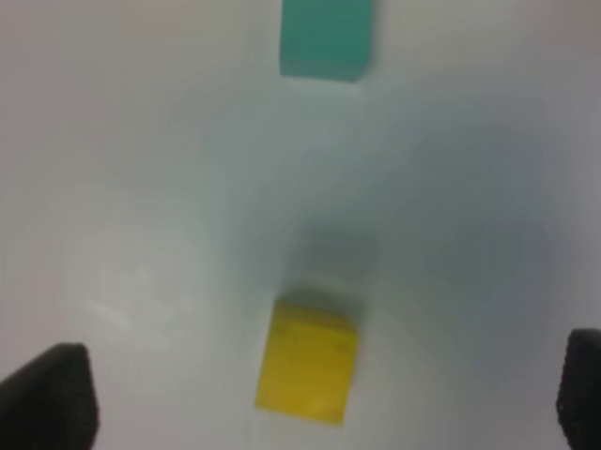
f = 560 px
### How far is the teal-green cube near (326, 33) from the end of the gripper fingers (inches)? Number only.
6.7

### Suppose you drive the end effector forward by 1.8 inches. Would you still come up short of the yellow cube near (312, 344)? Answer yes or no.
yes

